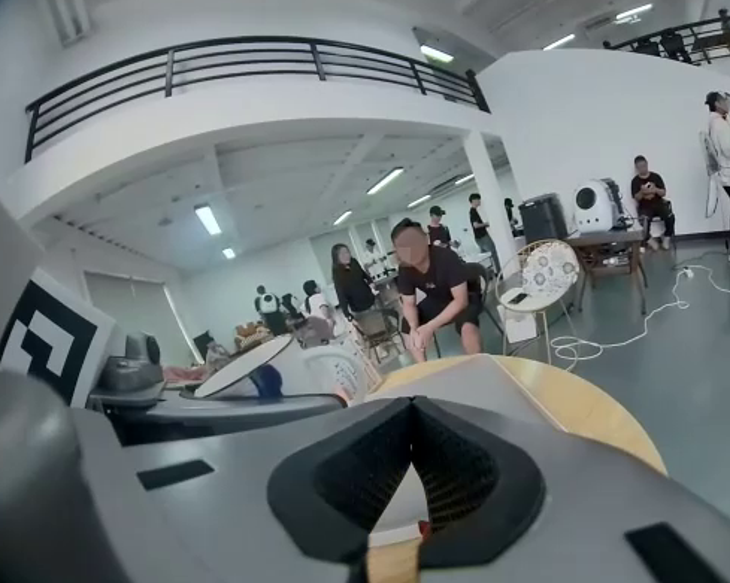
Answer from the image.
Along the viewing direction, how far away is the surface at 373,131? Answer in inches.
The depth is 90.0 inches.
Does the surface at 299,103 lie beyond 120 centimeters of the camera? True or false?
true
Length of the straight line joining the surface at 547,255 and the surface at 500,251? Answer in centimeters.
About 215.0 centimeters.
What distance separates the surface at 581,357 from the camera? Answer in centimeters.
97.6 centimeters from the camera.
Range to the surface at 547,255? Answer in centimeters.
Around 109.9 centimeters.
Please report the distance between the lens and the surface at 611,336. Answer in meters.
0.936 meters or so.
